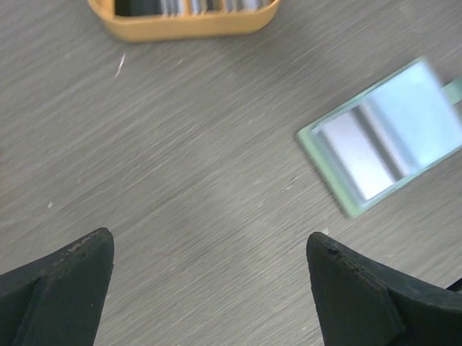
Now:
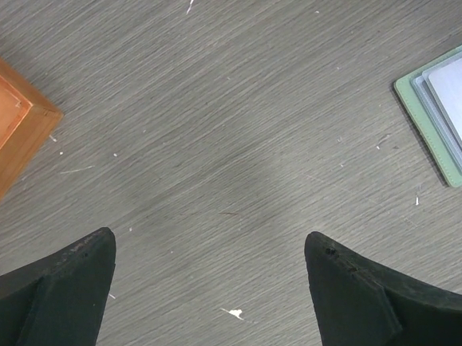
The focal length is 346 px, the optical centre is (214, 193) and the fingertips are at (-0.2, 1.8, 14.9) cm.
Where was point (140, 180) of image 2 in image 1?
[75, 228]
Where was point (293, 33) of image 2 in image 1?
[210, 93]
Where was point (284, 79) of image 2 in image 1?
[205, 131]
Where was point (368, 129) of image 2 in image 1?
[279, 172]
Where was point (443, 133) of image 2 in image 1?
[338, 173]
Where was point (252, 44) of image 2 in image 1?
[176, 102]
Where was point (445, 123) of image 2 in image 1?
[340, 164]
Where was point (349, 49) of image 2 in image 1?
[257, 106]
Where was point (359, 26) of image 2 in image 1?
[264, 88]
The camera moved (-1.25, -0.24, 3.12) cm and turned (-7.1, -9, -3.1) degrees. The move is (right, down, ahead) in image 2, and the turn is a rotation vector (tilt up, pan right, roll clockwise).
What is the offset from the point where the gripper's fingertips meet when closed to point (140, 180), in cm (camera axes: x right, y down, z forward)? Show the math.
Match in image 1: (75, 228)
Lens distortion: small
Without the rotation = (75, 228) rotated by (7.1, 9, 3.1) degrees = (135, 179)
Disparity in x = 135 - 140 = -5 px, too small to triangulate
Depth ~ 33.0 cm
Right of the camera = (x - centre x) * depth / focal length = (140 - 214) * 33.0 / 346 = -7.1 cm
Down from the camera = (y - centre y) * depth / focal length = (180 - 193) * 33.0 / 346 = -1.2 cm
Offset = (right, down, depth) - fingertips = (-7.1, -1.2, 33.0) - (-0.2, 1.8, 14.9) = (-6.9, -3.0, 18.1) cm
Would closing now pinch that exact spot? no
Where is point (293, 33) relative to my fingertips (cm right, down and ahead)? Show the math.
Match in image 1: (210, 93)
Lens distortion: small
Without the rotation = (210, 93) rotated by (7.1, 9, 3.1) degrees = (273, 44)
Disparity in x = 273 - 293 = -20 px
Pixels from centre = 273 - 214 = 59 px
Depth = (focal length * move right - pixels from centre * move ahead) / disparity = (346 * (-1.25) - 59 * 3.12) / (-20) = (-432.5 - 184.08) / (-20) = -616.58 / (-20) = 30.8 cm
Right of the camera ~ 7.1 cm
Down from the camera ~ -14.4 cm
Offset = (right, down, depth) - fingertips = (7.1, -14.4, 30.8) - (-0.2, 1.8, 14.9) = (7.3, -16.2, 15.9) cm
Would closing now pinch that exact spot? no
